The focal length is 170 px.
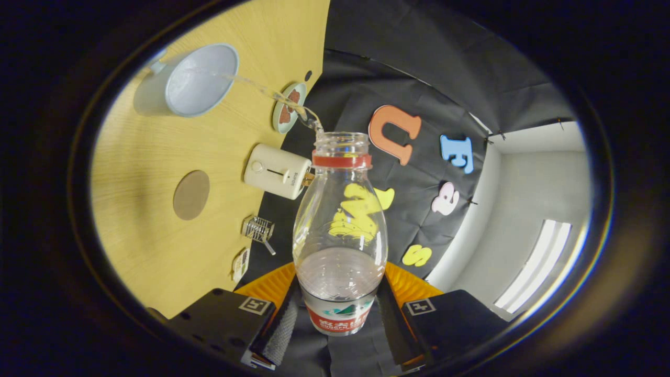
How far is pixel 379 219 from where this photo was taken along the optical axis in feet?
0.311

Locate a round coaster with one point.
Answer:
(191, 195)

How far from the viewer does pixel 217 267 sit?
384 millimetres

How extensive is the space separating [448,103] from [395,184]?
0.738 meters

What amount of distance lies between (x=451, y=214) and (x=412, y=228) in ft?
1.280

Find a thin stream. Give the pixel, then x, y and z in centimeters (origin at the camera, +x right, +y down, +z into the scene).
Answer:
(272,95), at (-17.3, -29.1, 34.4)

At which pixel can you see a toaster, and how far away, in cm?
[277, 171], 40.7 cm

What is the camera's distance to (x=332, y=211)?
9.0 centimetres

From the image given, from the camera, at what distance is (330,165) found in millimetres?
87

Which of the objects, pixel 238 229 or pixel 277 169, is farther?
pixel 238 229

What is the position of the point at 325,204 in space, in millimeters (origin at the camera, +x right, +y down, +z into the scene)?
(-8, 6, 91)

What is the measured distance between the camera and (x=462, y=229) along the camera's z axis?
124.8 cm

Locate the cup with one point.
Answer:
(188, 80)

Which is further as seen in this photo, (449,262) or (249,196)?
(449,262)

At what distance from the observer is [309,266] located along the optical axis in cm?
9.2

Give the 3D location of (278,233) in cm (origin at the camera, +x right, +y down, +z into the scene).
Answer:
(-31.1, 22.2, 80.6)

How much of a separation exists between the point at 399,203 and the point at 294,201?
0.579 meters

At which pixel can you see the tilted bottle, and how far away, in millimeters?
[340,230], 89 millimeters

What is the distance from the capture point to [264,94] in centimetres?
30.1

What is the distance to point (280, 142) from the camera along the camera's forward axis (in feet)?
2.134

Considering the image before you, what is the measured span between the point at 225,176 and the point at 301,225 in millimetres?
341

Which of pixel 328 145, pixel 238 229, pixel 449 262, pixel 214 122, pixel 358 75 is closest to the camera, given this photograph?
pixel 328 145
